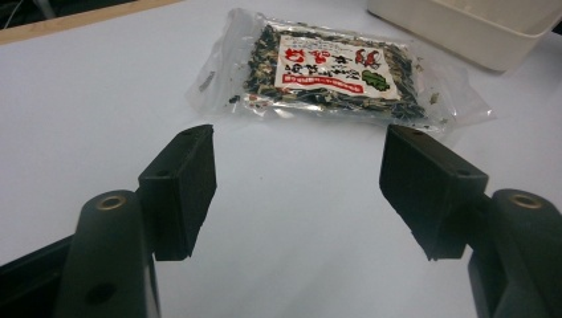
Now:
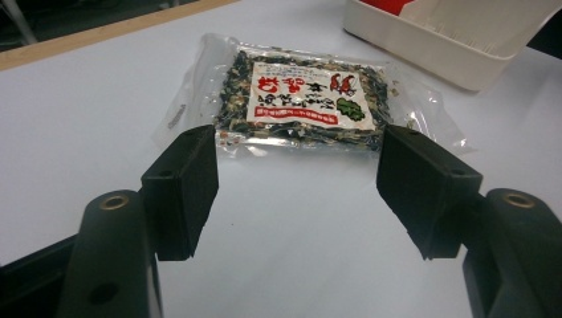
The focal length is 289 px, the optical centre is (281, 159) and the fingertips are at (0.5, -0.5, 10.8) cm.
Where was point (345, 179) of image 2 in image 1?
[369, 144]
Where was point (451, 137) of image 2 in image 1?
[476, 108]
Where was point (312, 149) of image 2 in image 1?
[338, 114]
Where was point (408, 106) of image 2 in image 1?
[433, 81]
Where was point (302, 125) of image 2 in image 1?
[329, 91]
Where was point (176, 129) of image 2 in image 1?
[206, 93]
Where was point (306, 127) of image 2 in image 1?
[333, 94]
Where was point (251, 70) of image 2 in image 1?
[278, 42]
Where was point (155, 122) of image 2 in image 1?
[188, 83]
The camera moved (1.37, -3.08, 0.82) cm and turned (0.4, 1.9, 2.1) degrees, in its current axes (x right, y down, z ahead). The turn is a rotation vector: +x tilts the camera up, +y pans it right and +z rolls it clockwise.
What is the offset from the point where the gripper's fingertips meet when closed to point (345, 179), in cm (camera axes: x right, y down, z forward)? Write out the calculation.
In image 1: (369, 144)
Lens distortion: small
Corrected for the turn = (369, 144) rotated by (-0.4, -1.9, -2.1) degrees = (358, 143)
Shift in y = 143 - 179 = -36 px
Pixels from centre = 143 - 159 = -16 px
Depth = (focal length · move down - pixels from centre · move ahead) / shift = (289 · (-3.08) - (-16) · 0.82) / (-36) = (-890.12 - (-13.12)) / (-36) = -877 / (-36) = 24.4 cm
Right of the camera = (x - centre x) · depth / focal length = (345 - 281) · 24.4 / 289 = 5.4 cm
Down from the camera = (y - centre y) · depth / focal length = (179 - 159) · 24.4 / 289 = 1.7 cm
Offset = (right, down, depth) - fingertips = (5.4, 1.7, 24.4) - (0.5, -0.5, 10.8) = (4.9, 2.2, 13.6) cm
Is that point where the fingertips would close? no
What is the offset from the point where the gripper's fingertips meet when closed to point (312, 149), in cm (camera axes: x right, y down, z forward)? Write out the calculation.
In image 1: (338, 114)
Lens distortion: small
Corrected for the turn = (338, 114) rotated by (-0.4, -1.9, -2.1) degrees = (326, 114)
Shift in y = 114 - 149 = -35 px
Pixels from centre = 114 - 159 = -45 px
Depth = (focal length · move down - pixels from centre · move ahead) / shift = (289 · (-3.08) - (-45) · 0.82) / (-35) = (-890.12 - (-36.9)) / (-35) = -853.22 / (-35) = 24.4 cm
Right of the camera = (x - centre x) · depth / focal length = (312 - 281) · 24.4 / 289 = 2.6 cm
Down from the camera = (y - centre y) · depth / focal length = (149 - 159) · 24.4 / 289 = -0.8 cm
Offset = (right, down, depth) - fingertips = (2.6, -0.8, 24.4) - (0.5, -0.5, 10.8) = (2.1, -0.3, 13.6) cm
Is that point where the fingertips would close? no
